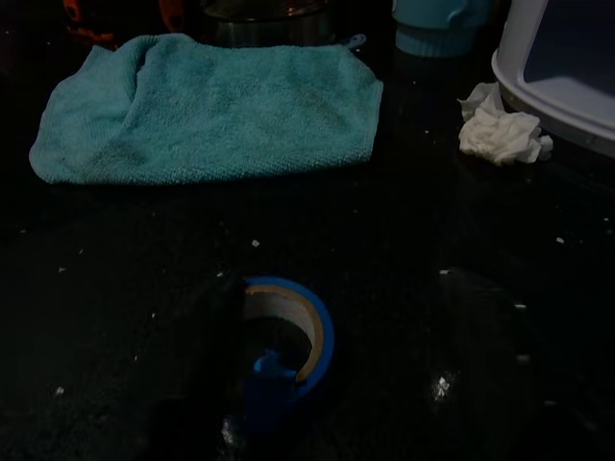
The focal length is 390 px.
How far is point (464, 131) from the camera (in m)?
0.244
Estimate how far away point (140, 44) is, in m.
0.299
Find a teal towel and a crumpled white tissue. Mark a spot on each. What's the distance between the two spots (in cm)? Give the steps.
Teal towel: at (212, 107), depth ≈ 26.0 cm
Crumpled white tissue: at (500, 134), depth ≈ 23.3 cm
Offset across the image ≈ 18.1 cm
Depth offset = 26.0 - 23.3 = 2.7 cm
Total distance = √(offset across the image² + depth offset²) = √(18.1² + 2.7²) = 18.3 cm
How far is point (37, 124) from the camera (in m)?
0.288
